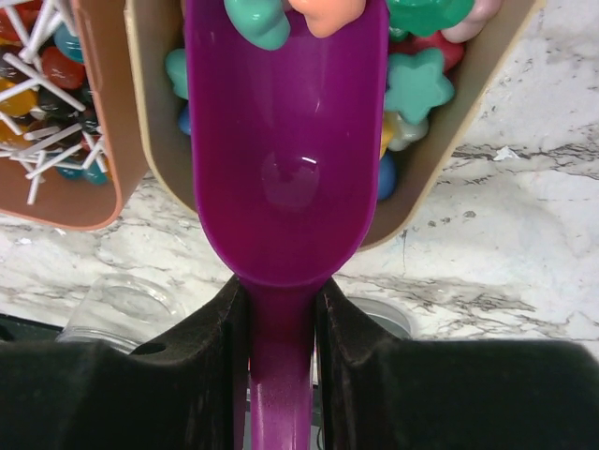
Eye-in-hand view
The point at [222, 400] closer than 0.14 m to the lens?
Yes.
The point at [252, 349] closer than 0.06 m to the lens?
No.
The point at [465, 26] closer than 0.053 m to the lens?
No.
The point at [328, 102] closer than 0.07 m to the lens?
No.
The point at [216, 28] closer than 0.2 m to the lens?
Yes.
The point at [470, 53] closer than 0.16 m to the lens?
Yes.
